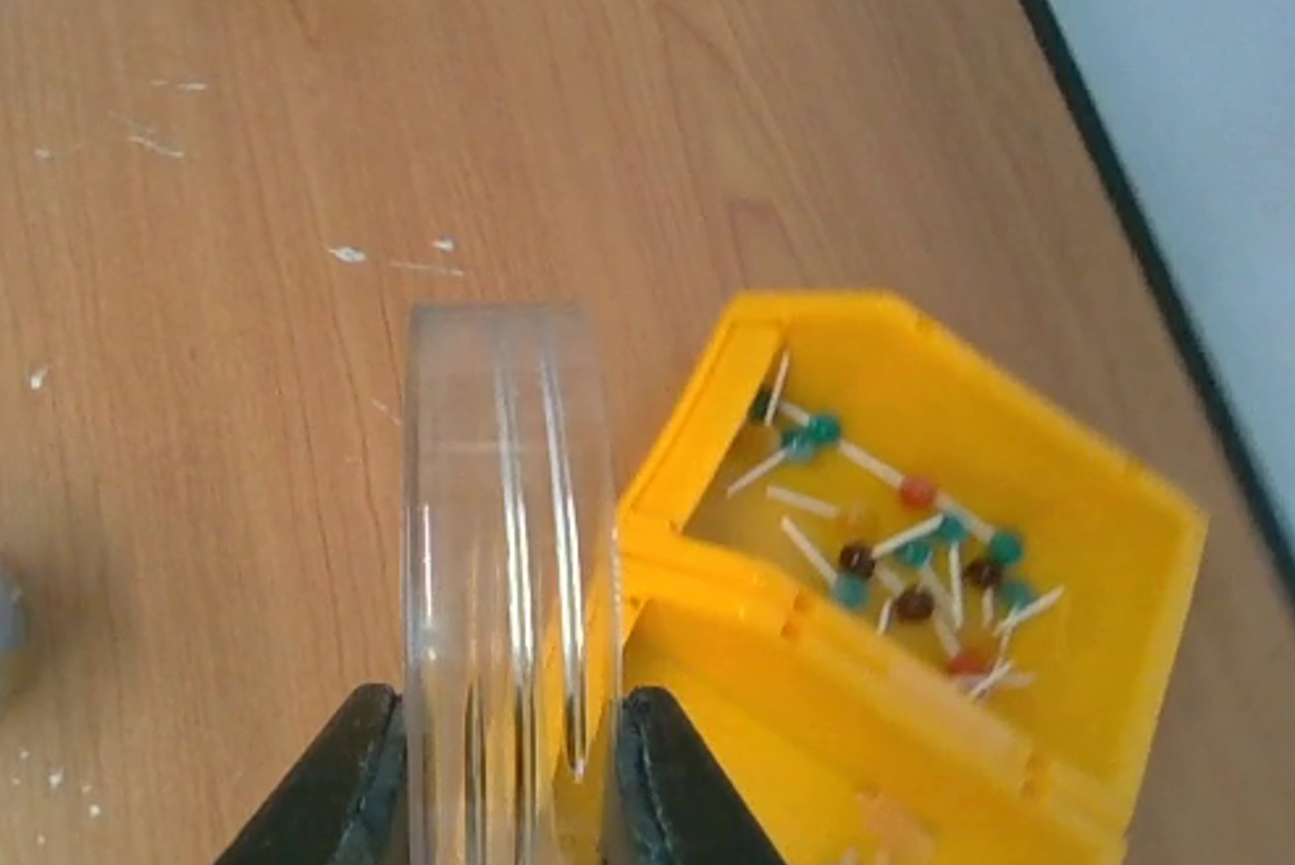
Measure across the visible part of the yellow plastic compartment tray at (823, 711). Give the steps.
True span ≈ 18.3 cm
Edge pixels: (644, 469), (1130, 804)
Apparent span = sqrt((1130 - 644)^2 + (804 - 469)^2) = 590 px
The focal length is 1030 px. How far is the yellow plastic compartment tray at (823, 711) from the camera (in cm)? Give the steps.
Distance = focal length * true span / apparent span = 1030 * 18.3 / 590 = 31.9 cm
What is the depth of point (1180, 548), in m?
0.352
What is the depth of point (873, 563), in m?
0.397
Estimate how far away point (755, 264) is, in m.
0.447
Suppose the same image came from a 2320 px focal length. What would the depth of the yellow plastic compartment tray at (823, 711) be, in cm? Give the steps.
Distance = focal length * true span / apparent span = 2320 * 18.3 / 590 = 72.0 cm
